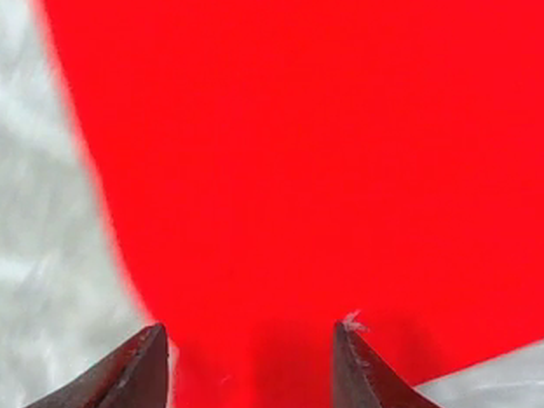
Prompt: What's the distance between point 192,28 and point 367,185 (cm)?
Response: Roughly 6.2 centimetres

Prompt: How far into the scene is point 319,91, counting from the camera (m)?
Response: Roughly 0.183 metres

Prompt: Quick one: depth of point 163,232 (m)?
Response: Roughly 0.195 metres

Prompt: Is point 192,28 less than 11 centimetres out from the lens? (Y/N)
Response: N

